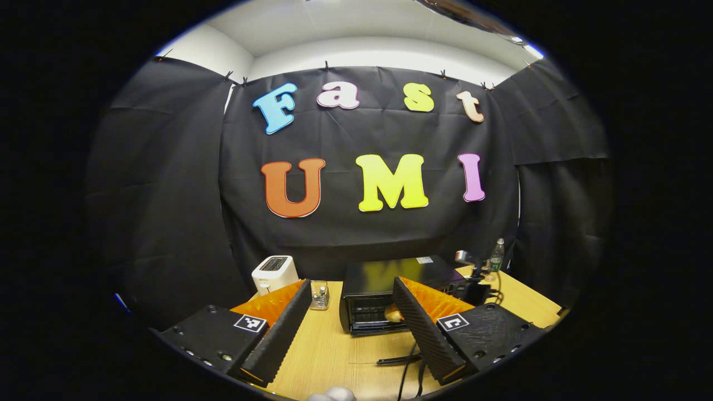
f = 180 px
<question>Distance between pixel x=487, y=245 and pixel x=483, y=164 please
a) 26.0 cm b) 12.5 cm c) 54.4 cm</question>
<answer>c</answer>
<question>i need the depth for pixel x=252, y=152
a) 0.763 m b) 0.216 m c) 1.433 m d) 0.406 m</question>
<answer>a</answer>
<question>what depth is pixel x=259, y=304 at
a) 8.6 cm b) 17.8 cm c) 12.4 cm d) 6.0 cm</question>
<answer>a</answer>
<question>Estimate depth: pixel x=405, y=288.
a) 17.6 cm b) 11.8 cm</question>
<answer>b</answer>
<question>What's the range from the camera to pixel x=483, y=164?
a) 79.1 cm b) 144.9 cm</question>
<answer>a</answer>
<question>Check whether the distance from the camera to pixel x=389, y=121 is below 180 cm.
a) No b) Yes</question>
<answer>b</answer>
